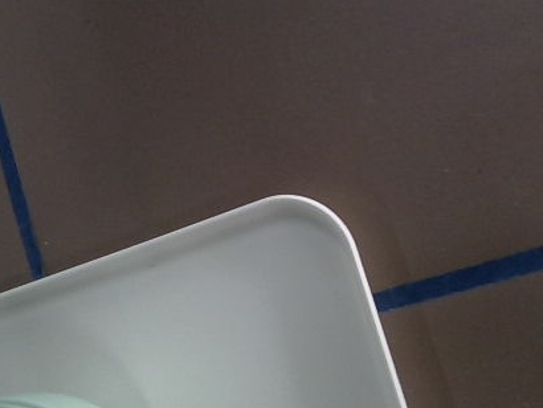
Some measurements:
**Next: the point at <310, 233> or the point at <31, 166>, which is closer to the camera?**
the point at <310, 233>

**How much is the distance from the point at <31, 166> to the point at <216, 159>?**
113 millimeters

**How far is the point at <465, 358> from where the picture was taken?**
270 millimeters

**Looking at this photo, is the point at <439, 25> farther from the camera than the point at <0, 137>?**
no

**how far is it the point at <310, 233> to the point at <0, 137>**
191 millimeters

**How far from the camera would you say the point at <216, 159> is?**
307 millimeters

**Please report the distance between the lens and the point at <213, 221>.**
304 millimeters

